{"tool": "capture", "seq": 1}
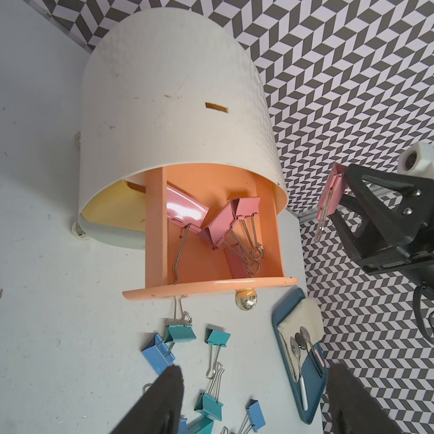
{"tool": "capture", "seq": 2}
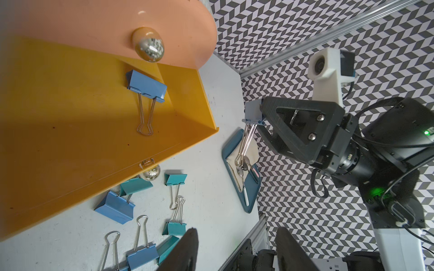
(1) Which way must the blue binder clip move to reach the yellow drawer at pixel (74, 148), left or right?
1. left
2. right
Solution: 1.
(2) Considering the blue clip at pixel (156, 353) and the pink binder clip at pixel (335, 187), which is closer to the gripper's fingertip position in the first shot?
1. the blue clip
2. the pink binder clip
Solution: 2.
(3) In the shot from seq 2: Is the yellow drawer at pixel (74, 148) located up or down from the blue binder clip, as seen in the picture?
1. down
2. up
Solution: 1.
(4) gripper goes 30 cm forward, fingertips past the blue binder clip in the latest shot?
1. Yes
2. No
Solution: 1.
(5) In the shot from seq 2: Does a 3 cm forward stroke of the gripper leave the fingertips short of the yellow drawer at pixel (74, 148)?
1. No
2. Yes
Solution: 2.
